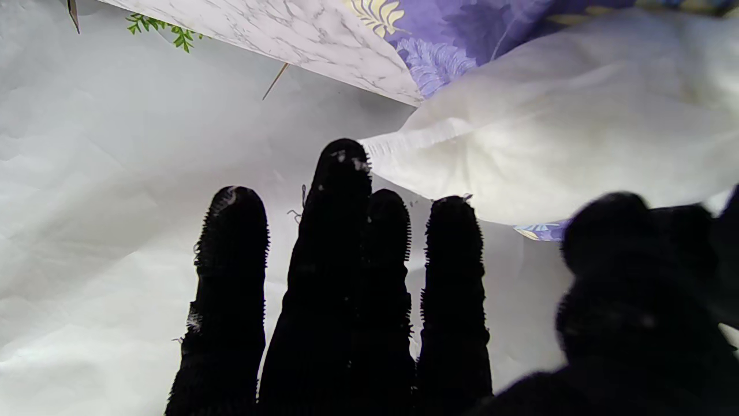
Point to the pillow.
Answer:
(566,116)

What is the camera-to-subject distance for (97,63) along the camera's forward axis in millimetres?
503

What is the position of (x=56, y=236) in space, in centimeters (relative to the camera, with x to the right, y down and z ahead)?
(-53.1, 4.4, 54.1)

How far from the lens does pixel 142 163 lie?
1.830ft

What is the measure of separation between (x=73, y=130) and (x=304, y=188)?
39.2cm

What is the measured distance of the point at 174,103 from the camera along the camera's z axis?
55.3 centimetres

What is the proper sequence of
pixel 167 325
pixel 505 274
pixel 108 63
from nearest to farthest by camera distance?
pixel 108 63 < pixel 167 325 < pixel 505 274

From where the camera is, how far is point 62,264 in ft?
1.803

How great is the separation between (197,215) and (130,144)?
163 mm

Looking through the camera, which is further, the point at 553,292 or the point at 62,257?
the point at 553,292

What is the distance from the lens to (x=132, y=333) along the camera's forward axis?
62.1 centimetres

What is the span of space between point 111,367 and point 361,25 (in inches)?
30.38

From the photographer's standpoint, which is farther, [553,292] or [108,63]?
[553,292]

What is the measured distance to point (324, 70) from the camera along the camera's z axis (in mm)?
481

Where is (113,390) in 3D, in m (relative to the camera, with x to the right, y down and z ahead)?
(-0.507, 0.366, 0.634)

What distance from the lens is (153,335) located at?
25.17 inches

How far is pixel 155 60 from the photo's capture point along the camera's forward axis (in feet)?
1.730

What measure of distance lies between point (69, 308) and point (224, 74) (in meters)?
0.511
